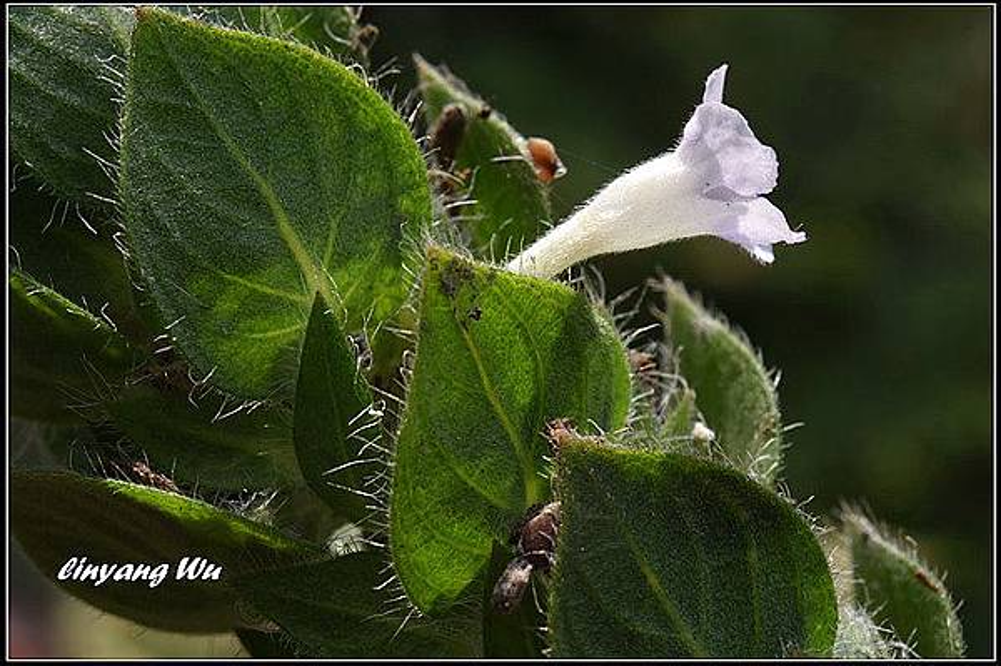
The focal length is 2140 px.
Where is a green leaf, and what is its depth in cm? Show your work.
Position in the image: (262, 196)
Endpoints: (206, 25), (292, 386)
Span in pixels = √((292 − 206)² + (386 − 25)²) = 371 px
Actual span ≈ 1.9 cm
Distance = focal length × actual span / span in pixels = 2140 × 1.9 / 371 = 11.0 cm
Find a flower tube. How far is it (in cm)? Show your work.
Position in the image: (678, 196)
Endpoints: (508, 266), (774, 156)
Span in pixels = √((774 − 508)² + (266 − 156)²) = 288 px
Actual span ≈ 1.7 cm
Distance = focal length × actual span / span in pixels = 2140 × 1.7 / 288 = 12.6 cm
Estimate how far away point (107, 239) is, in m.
0.12
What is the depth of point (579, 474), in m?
0.10
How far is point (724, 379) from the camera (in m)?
0.14
